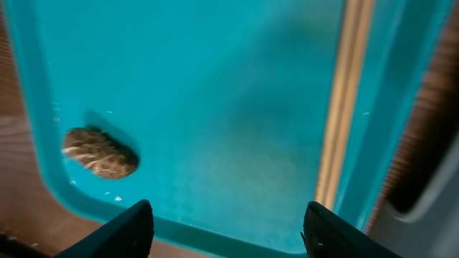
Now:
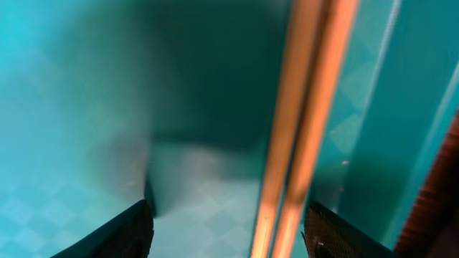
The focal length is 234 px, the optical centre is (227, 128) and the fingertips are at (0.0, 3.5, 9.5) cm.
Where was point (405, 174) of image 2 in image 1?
[391, 127]
